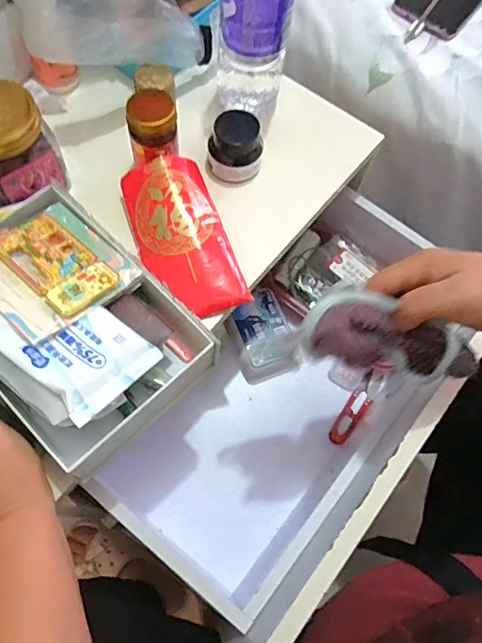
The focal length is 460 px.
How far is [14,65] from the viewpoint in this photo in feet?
1.50

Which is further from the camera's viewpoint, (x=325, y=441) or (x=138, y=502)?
(x=325, y=441)

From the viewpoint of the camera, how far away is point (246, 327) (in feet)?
1.74

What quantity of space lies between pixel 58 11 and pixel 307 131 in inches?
9.84

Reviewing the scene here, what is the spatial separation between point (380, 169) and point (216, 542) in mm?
444

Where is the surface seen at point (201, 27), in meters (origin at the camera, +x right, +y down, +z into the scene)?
(-0.039, -0.279, 0.470)

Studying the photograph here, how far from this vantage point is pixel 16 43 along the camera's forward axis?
0.46m

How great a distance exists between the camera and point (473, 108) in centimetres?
49.6

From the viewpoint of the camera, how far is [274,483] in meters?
0.49

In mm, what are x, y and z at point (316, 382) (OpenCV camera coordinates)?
(87, 74, 543)

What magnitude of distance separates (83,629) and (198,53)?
50.5cm

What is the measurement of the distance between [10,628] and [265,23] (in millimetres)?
468

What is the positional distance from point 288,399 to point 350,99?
33.1 centimetres

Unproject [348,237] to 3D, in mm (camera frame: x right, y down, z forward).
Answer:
(126, -97, 569)

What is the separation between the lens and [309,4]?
530 millimetres

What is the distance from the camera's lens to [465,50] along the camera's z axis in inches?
20.51

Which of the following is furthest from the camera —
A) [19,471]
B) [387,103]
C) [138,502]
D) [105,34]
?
[387,103]

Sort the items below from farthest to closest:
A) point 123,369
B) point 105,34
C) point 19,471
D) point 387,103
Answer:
point 387,103 → point 105,34 → point 123,369 → point 19,471

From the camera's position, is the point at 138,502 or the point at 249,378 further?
the point at 249,378

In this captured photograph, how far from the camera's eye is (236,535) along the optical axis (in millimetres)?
467

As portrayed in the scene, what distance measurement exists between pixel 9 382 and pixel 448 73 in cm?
51.0

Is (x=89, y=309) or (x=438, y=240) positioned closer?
(x=89, y=309)

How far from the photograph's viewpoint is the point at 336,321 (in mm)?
307
